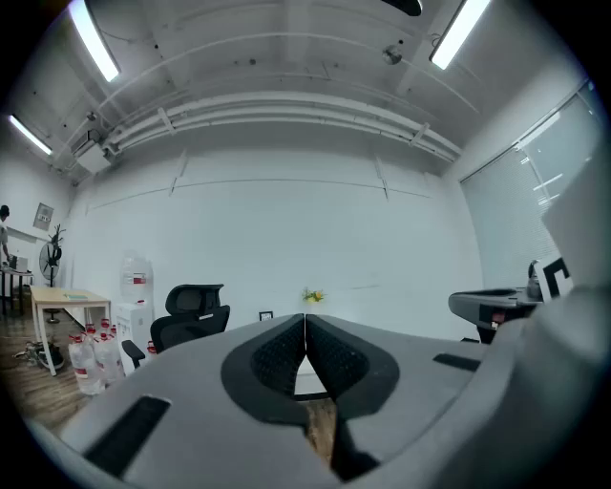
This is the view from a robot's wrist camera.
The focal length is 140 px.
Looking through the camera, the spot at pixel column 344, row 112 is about 4.1 feet away.
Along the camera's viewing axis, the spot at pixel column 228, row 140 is 5.1 feet out.
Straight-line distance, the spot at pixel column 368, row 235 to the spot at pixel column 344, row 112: 4.6 feet.
